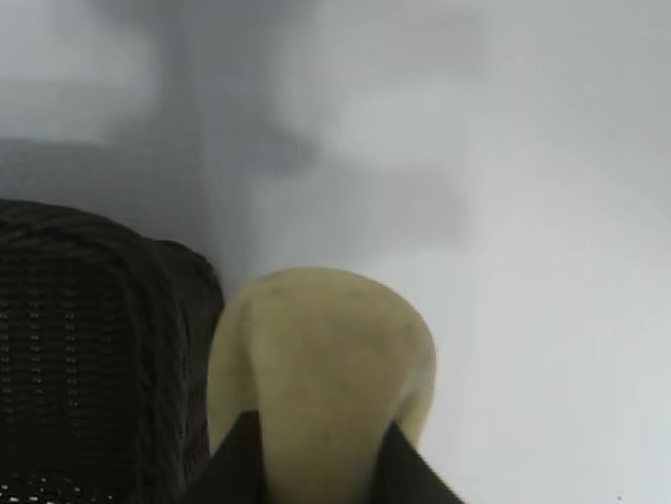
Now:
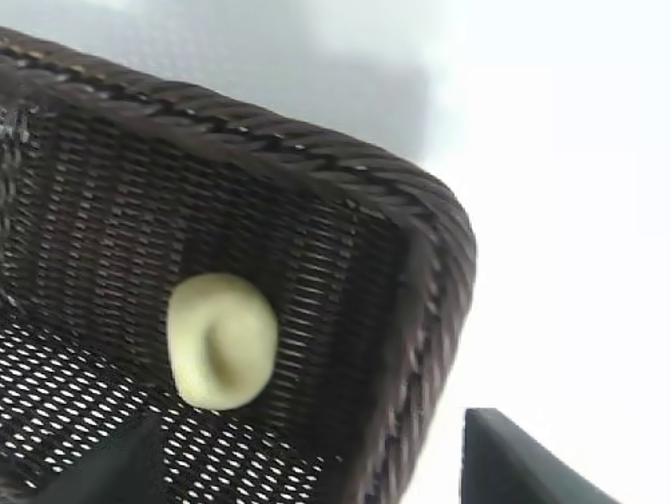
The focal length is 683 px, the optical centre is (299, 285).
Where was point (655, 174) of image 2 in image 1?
[394, 174]
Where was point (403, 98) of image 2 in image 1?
[168, 153]
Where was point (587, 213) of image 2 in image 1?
[347, 222]
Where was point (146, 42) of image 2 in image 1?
out of view
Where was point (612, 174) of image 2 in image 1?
[359, 182]
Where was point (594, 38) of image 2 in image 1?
[312, 64]
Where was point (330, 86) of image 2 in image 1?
[104, 155]
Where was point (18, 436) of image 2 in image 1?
out of view
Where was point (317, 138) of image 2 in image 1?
[14, 210]
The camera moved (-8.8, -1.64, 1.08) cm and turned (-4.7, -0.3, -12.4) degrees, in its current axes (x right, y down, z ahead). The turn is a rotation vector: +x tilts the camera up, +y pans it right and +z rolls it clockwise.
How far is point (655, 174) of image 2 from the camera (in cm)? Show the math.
In image 1: (394, 174)
Lens distortion: small
Without the rotation = (394, 174) rotated by (4.7, 0.3, 12.4) degrees = (427, 140)
Disparity in x = 427 - 655 = -228 px
Pixels from centre = 427 - 299 = 128 px
Depth = (focal length * move right - pixels from centre * move ahead) / disparity = (683 * (-8.8) - 128 * 1.08) / (-228) = (-6010.4 - 138.24) / (-228) = -6148.64 / (-228) = 27.0 cm
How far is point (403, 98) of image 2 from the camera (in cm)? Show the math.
In image 1: (168, 153)
Lens distortion: small
Without the rotation = (168, 153) rotated by (4.7, 0.3, 12.4) degrees = (207, 69)
Disparity in x = 207 - 403 = -196 px
Pixels from centre = 207 - 299 = -92 px
Depth = (focal length * move right - pixels from centre * move ahead) / disparity = (683 * (-8.8) - (-92) * 1.08) / (-196) = (-6010.4 - (-99.36)) / (-196) = -5911.04 / (-196) = 30.2 cm
